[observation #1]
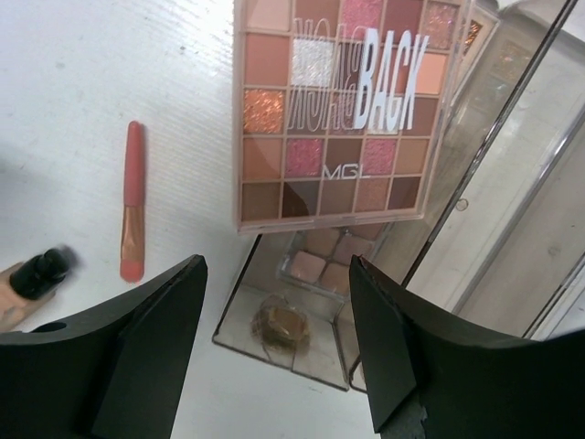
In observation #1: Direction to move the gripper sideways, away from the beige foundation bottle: right.
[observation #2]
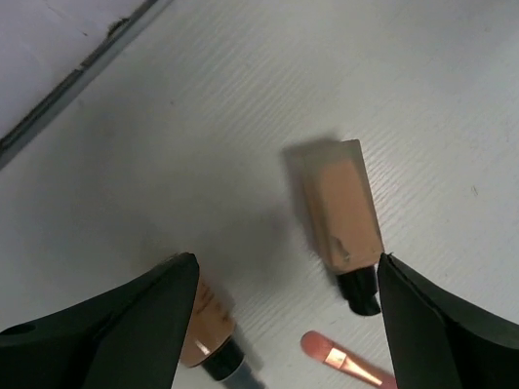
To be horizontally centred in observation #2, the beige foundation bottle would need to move left.
